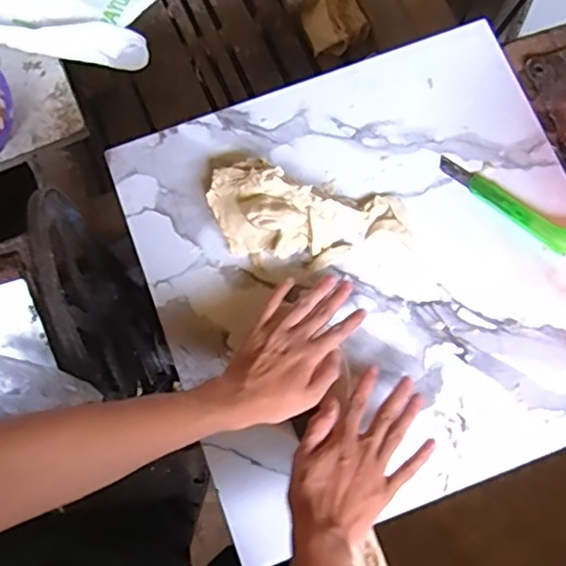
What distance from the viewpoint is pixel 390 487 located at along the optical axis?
1.827 ft

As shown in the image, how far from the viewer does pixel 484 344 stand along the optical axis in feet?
2.103

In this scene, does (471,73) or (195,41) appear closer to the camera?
(471,73)

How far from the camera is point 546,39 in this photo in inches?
29.28

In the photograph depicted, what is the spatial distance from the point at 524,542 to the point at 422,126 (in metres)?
1.181

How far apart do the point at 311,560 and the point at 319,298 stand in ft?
0.823

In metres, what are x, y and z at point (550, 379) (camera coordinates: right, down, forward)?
(0.288, 0.104, 0.633)

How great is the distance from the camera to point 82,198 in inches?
36.57

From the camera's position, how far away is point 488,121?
699 millimetres

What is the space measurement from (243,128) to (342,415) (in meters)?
0.355

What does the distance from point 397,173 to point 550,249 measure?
0.628 ft

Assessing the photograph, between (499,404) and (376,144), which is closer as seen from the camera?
(499,404)

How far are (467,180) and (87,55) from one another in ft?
2.047

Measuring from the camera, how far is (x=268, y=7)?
116.6 centimetres

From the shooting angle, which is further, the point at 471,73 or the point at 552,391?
the point at 471,73

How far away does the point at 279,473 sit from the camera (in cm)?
60.9

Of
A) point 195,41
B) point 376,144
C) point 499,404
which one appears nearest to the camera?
point 499,404

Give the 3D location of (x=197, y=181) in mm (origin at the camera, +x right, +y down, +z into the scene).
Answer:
(-99, -118, 689)

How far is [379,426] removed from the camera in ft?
1.882

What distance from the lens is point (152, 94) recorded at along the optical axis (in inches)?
45.36

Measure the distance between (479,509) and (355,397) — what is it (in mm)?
1019

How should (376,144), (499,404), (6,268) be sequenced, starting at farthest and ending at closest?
(376,144)
(499,404)
(6,268)

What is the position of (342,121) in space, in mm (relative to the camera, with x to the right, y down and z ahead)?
(71, -192, 704)
